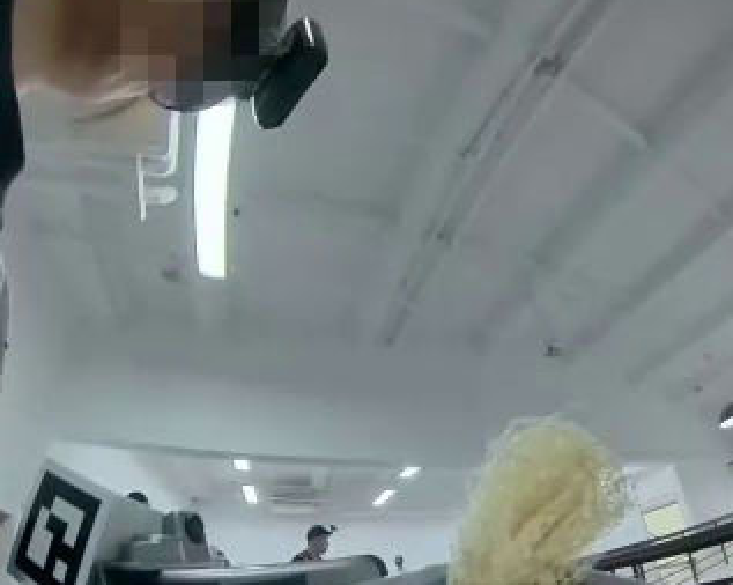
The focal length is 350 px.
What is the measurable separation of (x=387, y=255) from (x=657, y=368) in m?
4.537

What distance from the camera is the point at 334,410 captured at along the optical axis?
3.315 m

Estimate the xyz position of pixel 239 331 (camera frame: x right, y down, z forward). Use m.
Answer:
(-1.241, 0.341, 3.581)

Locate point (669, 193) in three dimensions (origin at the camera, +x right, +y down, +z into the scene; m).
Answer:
(2.679, -1.154, 2.509)

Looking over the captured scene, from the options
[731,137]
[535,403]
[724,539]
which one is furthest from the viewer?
[535,403]

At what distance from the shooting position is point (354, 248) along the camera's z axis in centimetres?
310.8

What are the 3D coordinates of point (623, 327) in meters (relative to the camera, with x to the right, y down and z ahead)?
(3.311, 0.307, 3.745)

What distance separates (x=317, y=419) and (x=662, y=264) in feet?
13.436

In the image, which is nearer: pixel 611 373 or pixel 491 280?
pixel 491 280

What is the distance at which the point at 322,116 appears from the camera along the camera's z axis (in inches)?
94.34

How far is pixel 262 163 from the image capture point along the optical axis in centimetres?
263.3

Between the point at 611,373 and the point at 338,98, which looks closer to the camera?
the point at 338,98

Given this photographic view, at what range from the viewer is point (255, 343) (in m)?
3.548

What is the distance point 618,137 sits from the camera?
2282mm

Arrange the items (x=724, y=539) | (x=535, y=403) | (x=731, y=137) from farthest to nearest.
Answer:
(x=535, y=403), (x=731, y=137), (x=724, y=539)

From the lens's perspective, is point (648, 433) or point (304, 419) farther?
point (648, 433)

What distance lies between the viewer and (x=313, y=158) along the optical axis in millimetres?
2595

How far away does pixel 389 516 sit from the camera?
5.927m

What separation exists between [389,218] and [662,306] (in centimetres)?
356.9

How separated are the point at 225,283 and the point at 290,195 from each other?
104.5cm

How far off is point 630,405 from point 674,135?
165.95 inches

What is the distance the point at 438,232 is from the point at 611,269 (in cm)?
213.8

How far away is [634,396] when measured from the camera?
4.318m
